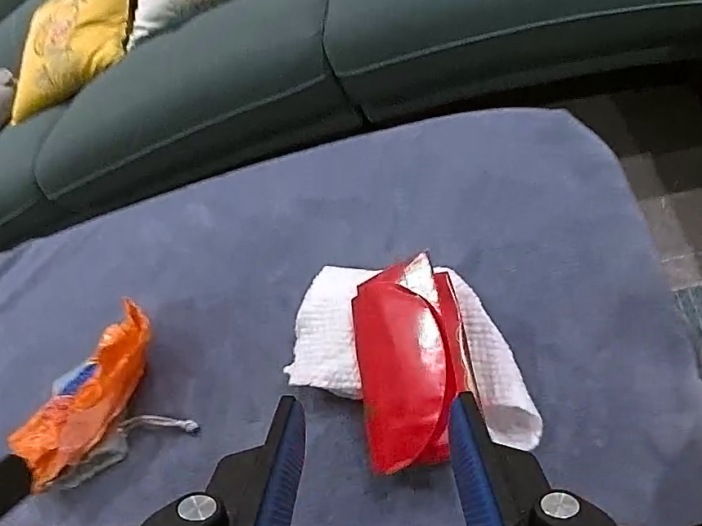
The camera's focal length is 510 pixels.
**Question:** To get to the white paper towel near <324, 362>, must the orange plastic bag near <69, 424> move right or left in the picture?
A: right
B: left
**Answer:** A: right

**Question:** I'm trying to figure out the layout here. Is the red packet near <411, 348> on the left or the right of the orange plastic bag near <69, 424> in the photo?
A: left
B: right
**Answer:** B: right

